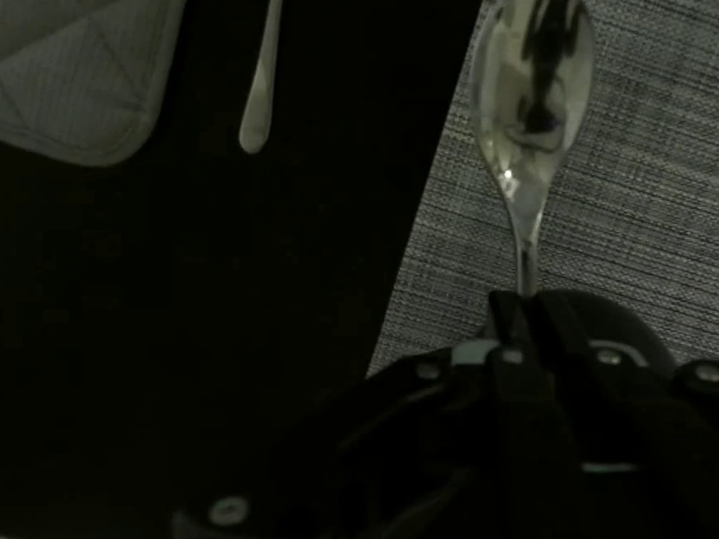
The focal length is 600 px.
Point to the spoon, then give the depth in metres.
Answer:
(529, 132), 0.164 metres

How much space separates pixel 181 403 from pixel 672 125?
0.310 m

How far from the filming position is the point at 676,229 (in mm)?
302

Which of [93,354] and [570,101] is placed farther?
[93,354]

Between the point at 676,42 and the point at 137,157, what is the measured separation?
272mm

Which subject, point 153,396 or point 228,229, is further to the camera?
point 153,396

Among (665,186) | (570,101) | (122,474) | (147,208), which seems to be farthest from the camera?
(122,474)

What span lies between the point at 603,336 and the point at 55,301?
0.292 m

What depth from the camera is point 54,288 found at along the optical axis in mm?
350

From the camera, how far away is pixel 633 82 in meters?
0.280

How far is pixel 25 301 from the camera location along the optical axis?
0.355 meters

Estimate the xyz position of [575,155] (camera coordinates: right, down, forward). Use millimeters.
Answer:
(109, -58, 295)

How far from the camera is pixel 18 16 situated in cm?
29.8

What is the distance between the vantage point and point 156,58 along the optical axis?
0.975 feet

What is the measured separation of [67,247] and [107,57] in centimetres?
10.5

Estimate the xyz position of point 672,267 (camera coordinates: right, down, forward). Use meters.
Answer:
(0.167, -0.001, 0.308)

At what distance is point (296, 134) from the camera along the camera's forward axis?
1.009ft

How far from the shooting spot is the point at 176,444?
37.7 centimetres
